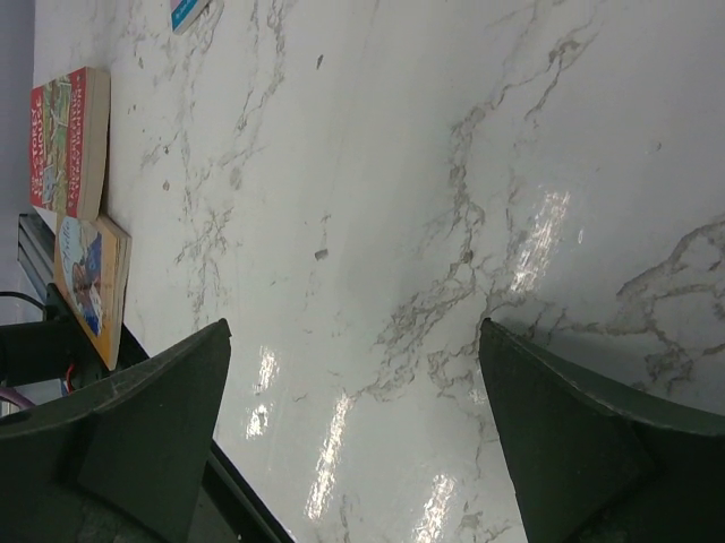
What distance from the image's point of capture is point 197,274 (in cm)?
29.3

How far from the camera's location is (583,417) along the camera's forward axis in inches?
3.22

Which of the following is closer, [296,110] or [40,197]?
[296,110]

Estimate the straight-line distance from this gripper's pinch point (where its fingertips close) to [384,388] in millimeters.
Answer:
49

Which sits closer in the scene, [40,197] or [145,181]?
[145,181]

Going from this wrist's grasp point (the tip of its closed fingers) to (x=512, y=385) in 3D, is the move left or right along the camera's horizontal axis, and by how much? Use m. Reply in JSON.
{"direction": "right", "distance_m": 0.043}

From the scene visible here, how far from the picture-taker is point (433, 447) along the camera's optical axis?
171 mm

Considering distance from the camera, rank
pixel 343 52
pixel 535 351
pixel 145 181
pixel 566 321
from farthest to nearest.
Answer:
1. pixel 145 181
2. pixel 343 52
3. pixel 566 321
4. pixel 535 351

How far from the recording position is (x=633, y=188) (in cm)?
12.1

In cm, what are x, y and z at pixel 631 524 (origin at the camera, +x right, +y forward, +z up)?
(4.3, 7.0, -4.0)

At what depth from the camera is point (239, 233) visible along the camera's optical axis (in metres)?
0.256

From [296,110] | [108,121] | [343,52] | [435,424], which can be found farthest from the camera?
[108,121]

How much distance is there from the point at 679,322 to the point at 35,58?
2.351ft

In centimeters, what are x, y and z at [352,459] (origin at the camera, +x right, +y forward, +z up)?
(-0.3, 20.2, -8.6)

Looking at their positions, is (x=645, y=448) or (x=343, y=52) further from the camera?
(x=343, y=52)

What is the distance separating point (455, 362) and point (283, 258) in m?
0.108

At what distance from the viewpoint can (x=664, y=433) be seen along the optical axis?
0.061m

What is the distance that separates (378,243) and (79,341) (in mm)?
400

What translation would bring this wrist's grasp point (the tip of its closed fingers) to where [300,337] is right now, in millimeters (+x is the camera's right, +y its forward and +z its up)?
(-28, 74, -12)

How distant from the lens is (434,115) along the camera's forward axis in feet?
0.535

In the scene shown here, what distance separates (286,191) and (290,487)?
6.16 inches

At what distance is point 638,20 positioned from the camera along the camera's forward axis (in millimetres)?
118

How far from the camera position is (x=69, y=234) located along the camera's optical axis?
0.465 m

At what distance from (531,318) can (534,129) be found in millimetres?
60

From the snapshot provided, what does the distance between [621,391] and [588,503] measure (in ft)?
0.074

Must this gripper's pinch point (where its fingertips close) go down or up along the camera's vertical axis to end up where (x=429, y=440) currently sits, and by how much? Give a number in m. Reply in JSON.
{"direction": "down", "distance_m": 0.045}

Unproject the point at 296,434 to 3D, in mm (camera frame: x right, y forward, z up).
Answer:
(-33, 229, -84)
